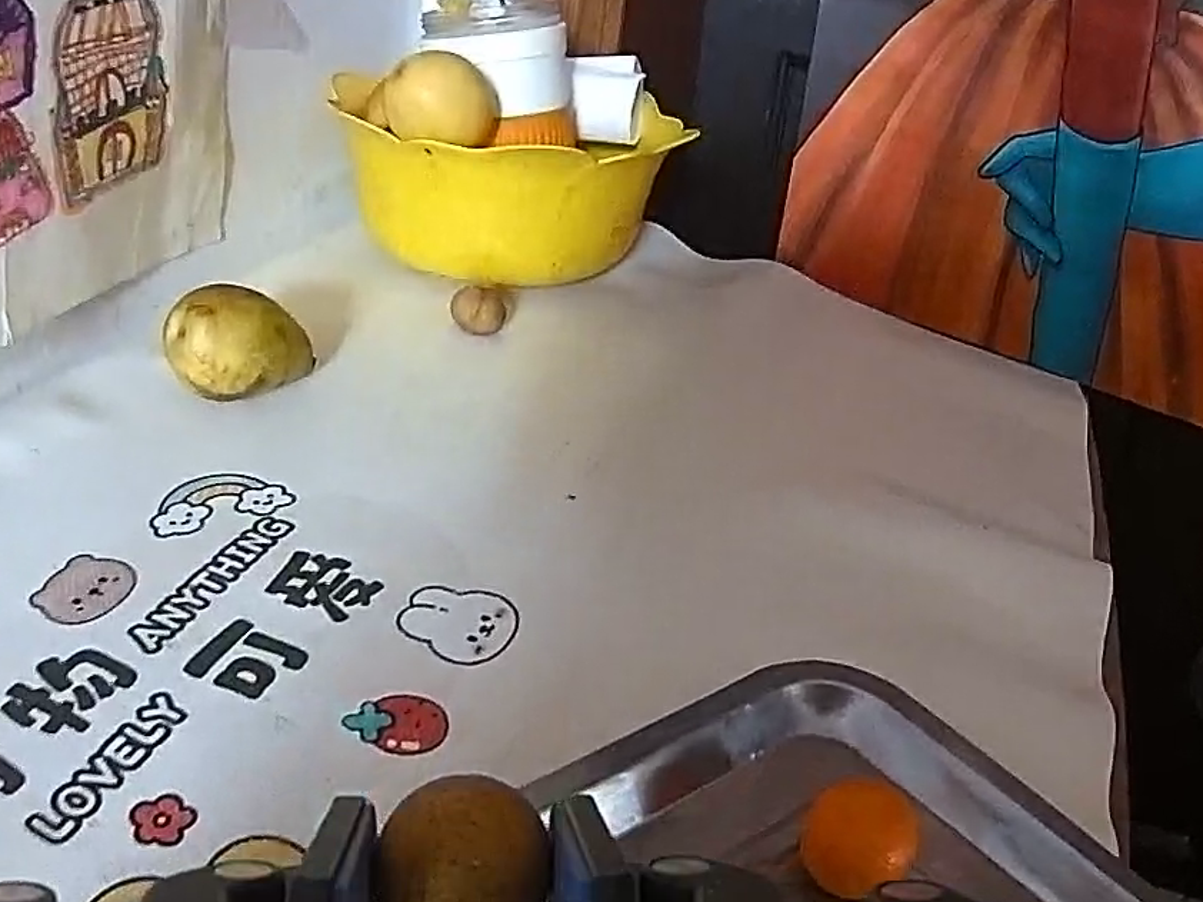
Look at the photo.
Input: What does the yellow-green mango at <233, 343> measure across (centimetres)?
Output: 6.1 centimetres
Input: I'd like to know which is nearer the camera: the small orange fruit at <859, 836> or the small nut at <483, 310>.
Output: the small orange fruit
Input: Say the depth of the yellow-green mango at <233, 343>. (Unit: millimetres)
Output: 449 millimetres
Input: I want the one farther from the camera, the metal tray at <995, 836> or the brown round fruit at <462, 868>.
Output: the metal tray
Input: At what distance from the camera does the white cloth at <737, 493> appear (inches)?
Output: 17.7 inches
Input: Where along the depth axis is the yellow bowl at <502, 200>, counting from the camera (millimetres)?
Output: 535 millimetres
